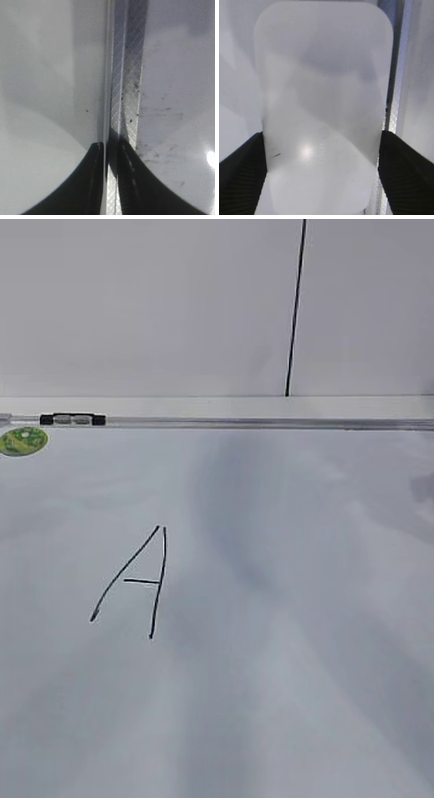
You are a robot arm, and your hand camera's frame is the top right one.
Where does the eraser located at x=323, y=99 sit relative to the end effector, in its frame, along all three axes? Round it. 0cm right, 3cm up and 1cm back to reach the eraser located at x=323, y=99.
